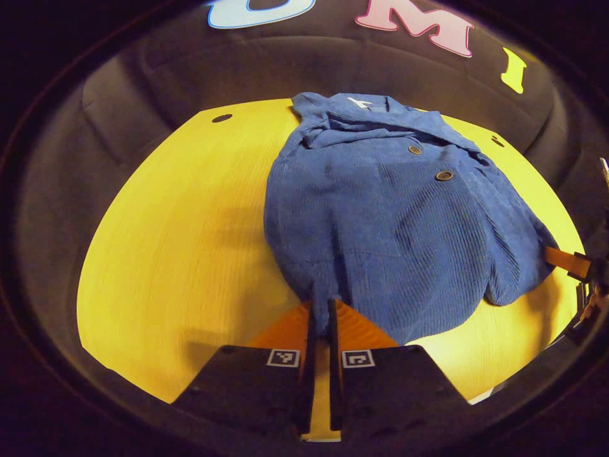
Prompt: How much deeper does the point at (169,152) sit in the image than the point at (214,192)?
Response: approx. 10.1 cm

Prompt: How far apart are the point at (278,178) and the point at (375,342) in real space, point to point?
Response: approx. 21.2 cm

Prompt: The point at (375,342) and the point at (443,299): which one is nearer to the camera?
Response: the point at (375,342)

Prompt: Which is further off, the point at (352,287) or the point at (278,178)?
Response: the point at (278,178)

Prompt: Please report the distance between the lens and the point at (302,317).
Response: approx. 11.3 cm

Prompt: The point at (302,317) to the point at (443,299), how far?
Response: approx. 11.3 cm

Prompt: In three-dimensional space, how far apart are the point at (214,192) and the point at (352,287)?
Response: approx. 21.9 cm

